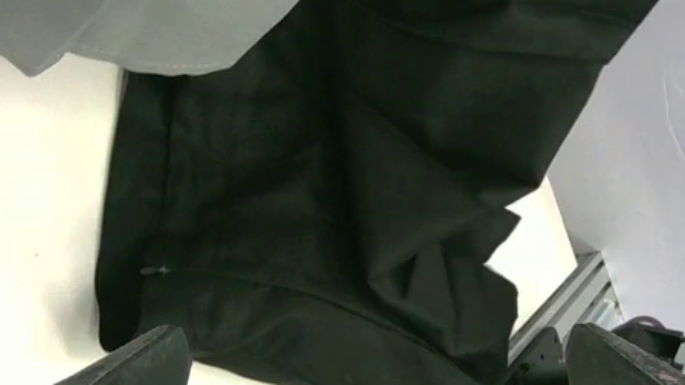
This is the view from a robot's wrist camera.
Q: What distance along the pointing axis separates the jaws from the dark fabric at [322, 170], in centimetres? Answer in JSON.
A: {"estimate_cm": 21.9}
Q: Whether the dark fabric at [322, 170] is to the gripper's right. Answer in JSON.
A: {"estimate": false}
